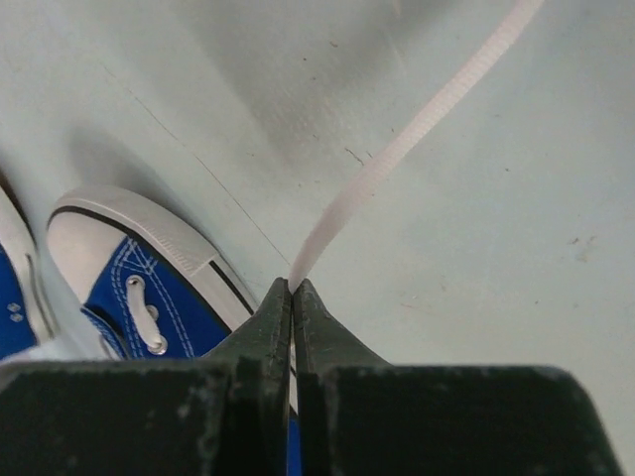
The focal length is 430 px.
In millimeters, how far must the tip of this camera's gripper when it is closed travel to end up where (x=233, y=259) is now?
85

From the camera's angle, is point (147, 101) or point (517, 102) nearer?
point (517, 102)

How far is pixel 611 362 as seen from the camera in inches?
5.40

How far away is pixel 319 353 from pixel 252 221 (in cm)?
12.7

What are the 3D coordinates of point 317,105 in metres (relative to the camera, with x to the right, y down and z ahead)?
(0.000, -0.048, 0.155)

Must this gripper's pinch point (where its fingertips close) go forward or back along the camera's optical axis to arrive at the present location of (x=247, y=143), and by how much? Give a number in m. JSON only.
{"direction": "forward", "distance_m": 0.033}

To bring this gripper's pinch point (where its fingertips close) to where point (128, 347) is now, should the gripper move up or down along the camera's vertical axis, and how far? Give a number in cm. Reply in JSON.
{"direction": "down", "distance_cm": 4.2}

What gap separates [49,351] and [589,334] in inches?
24.88

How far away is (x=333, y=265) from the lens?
18.6cm

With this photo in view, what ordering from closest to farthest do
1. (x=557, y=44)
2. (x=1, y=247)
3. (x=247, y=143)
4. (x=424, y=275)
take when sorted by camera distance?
1. (x=557, y=44)
2. (x=424, y=275)
3. (x=247, y=143)
4. (x=1, y=247)

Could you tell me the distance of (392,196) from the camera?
155 millimetres

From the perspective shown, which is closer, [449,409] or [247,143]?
[449,409]

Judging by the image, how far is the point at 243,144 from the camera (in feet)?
0.604

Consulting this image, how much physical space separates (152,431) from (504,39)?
12.1 centimetres

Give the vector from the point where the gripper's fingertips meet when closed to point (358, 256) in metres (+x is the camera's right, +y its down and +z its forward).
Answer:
(0.026, -0.011, 0.027)

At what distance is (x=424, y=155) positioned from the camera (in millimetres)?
141

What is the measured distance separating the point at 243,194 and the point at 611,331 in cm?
14.8

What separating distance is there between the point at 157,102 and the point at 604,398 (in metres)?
0.217

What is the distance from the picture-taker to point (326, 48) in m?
0.142

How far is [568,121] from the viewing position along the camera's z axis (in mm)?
115

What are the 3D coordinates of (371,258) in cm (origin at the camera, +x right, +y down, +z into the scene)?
(2.1, 0.8, 17.2)

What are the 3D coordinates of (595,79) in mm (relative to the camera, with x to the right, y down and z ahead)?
(68, -39, 107)

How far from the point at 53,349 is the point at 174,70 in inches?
20.28

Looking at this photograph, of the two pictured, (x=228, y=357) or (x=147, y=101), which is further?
(x=147, y=101)

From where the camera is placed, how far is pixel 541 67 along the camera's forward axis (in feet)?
0.369

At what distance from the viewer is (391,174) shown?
0.493 feet

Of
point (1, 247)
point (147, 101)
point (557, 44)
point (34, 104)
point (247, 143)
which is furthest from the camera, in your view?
point (1, 247)
